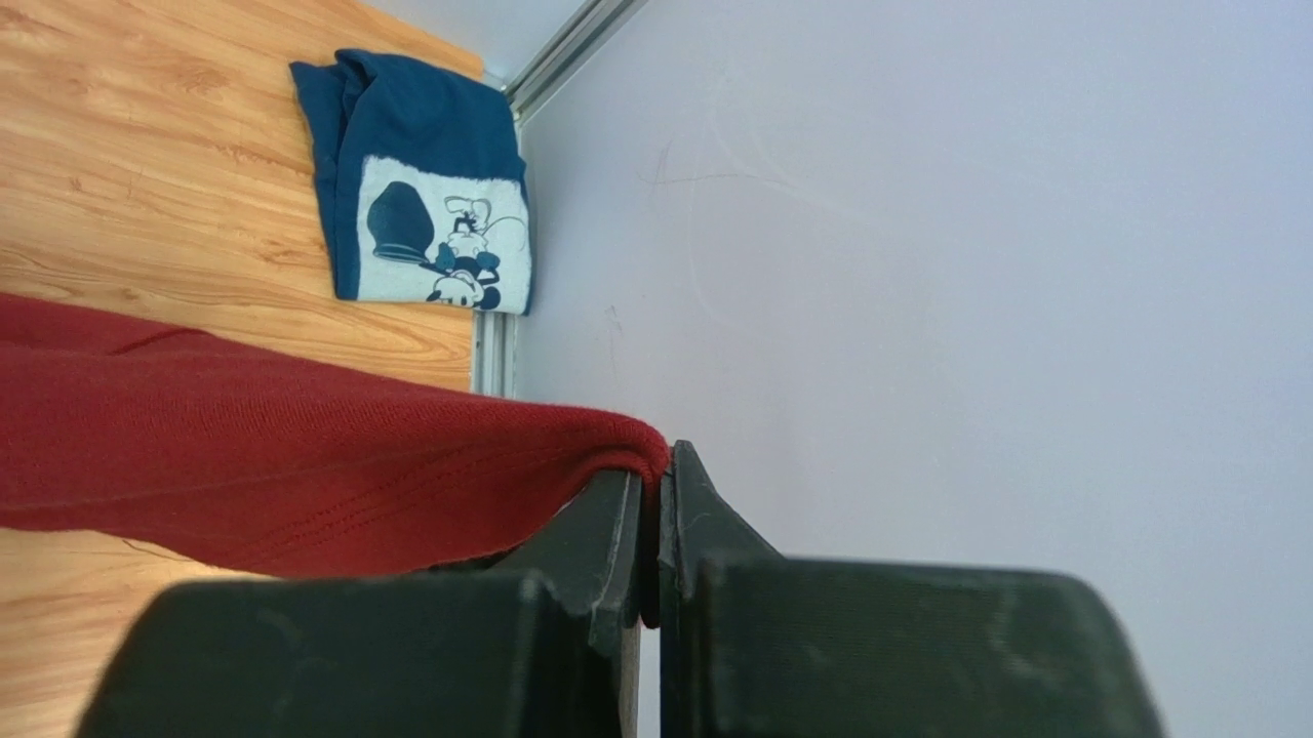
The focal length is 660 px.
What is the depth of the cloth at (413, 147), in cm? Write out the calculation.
Actual size ~ 22.3 cm
Edge pixels: (395, 56), (444, 301)
Apparent size = sqrt((444 - 395)**2 + (301 - 56)**2) = 250 px
Distance = focal length * actual size / apparent size = 660 * 22.3 / 250 = 58.9 cm
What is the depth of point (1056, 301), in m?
0.31
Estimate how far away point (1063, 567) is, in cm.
28.8
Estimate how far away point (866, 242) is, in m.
0.40
